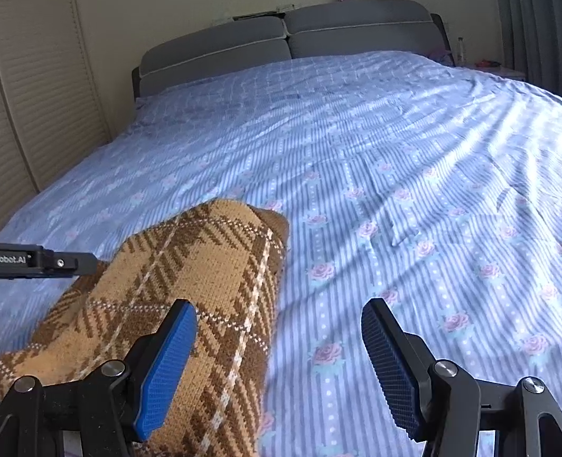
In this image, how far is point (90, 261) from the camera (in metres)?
0.230

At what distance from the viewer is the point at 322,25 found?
153.7 cm

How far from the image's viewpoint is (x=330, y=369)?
214 millimetres

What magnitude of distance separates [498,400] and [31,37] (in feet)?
7.109

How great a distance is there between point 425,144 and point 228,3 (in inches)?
72.18

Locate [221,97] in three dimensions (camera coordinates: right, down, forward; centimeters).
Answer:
(-24.1, -53.0, 123.0)

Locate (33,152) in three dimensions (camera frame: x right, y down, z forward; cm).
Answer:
(-130.3, -38.2, 131.0)

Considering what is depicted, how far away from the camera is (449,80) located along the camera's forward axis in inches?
39.15

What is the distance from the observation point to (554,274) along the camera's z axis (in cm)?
21.9

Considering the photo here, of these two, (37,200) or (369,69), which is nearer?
(37,200)

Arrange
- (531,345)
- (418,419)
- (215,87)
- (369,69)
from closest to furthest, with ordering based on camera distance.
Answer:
1. (418,419)
2. (531,345)
3. (369,69)
4. (215,87)

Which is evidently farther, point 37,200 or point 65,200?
point 37,200

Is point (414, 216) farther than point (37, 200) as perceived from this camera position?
No

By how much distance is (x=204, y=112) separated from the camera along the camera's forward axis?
1152 millimetres

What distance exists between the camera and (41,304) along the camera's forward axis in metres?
0.323

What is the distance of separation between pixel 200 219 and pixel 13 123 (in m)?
1.620

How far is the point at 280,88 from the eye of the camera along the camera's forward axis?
3.793 feet

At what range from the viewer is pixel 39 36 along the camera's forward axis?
1.259 metres

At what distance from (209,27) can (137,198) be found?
1.732m

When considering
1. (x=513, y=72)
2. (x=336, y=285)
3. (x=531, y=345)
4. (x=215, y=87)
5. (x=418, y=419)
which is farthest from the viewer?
(x=513, y=72)

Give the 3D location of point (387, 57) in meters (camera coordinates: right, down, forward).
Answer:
(0.488, -0.777, 1.282)

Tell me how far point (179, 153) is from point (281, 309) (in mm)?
535

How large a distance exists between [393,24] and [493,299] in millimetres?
1790
